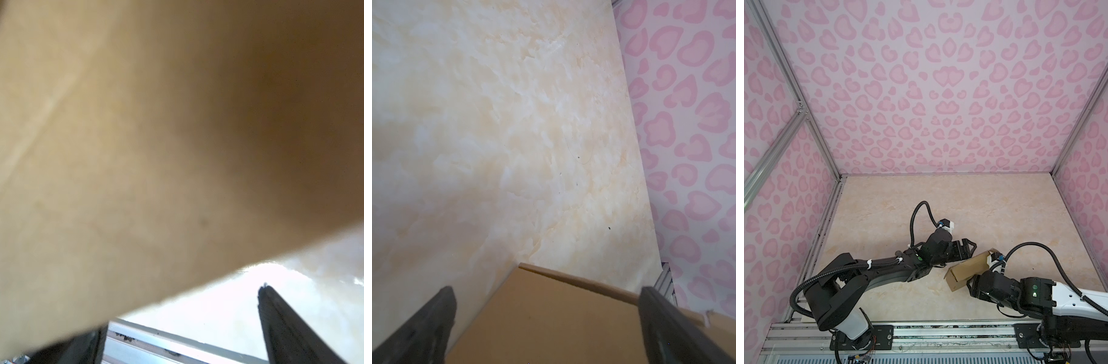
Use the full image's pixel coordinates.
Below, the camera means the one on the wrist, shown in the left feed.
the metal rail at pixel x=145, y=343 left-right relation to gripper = left
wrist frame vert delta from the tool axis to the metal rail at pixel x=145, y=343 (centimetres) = down 15.9
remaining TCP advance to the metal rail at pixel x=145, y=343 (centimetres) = 6.3
